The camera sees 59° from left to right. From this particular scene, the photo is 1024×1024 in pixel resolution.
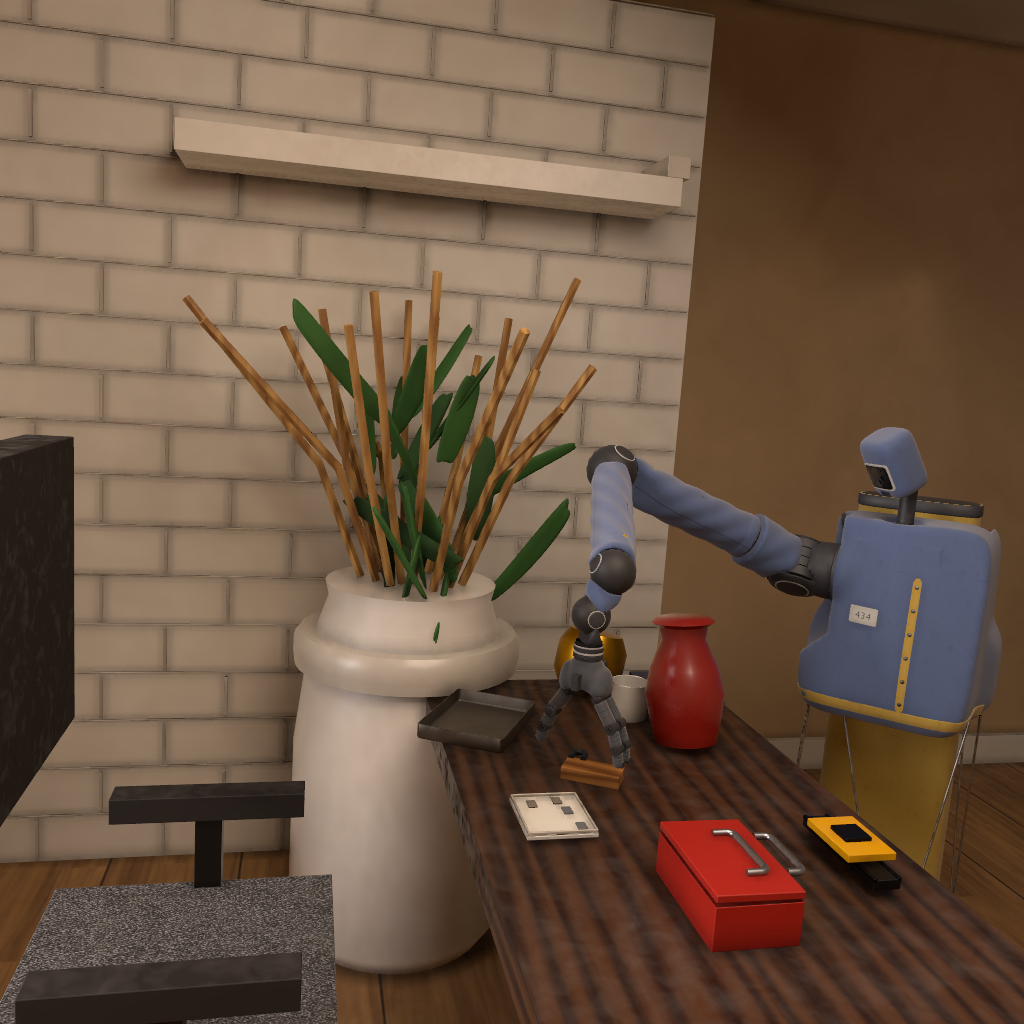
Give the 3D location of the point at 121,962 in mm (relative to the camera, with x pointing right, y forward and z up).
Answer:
(-663, 1547, -764)

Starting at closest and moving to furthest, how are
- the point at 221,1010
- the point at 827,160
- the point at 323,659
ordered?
the point at 221,1010
the point at 323,659
the point at 827,160

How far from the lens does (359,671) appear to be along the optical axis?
7.276 feet

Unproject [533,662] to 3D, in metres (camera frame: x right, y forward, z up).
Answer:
(0.071, 3.027, -0.500)

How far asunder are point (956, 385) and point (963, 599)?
2023 mm

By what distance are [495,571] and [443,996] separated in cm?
122.4

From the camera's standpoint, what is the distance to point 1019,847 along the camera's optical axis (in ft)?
10.817

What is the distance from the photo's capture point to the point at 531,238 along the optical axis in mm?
2810

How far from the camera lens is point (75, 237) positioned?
2542 mm

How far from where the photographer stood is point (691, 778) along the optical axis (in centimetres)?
188.5

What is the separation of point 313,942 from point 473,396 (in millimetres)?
1375

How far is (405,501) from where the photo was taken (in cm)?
228.9

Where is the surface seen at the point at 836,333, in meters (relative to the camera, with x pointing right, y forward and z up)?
(1.288, 3.619, 0.709)

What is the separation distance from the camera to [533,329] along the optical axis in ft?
9.366

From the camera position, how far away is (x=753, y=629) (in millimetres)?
3744

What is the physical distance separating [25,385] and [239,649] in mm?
976

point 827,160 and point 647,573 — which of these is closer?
point 647,573

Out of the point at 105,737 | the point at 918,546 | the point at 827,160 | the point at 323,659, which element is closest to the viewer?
the point at 918,546

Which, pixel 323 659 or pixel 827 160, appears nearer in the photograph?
pixel 323 659

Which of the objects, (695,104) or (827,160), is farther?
(827,160)

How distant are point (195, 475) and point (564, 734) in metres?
1.379

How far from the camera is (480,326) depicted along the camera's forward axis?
9.246 feet

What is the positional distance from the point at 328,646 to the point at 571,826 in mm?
900
